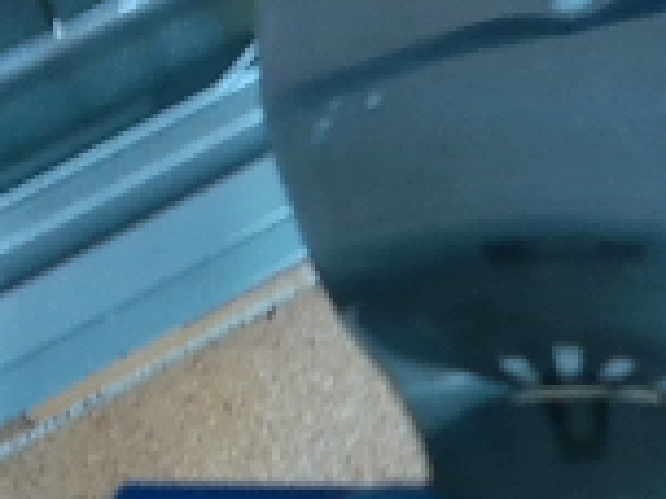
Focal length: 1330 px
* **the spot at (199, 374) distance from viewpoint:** 35.8cm
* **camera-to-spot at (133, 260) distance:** 29.2cm
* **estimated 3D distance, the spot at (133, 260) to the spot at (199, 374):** 7.3cm
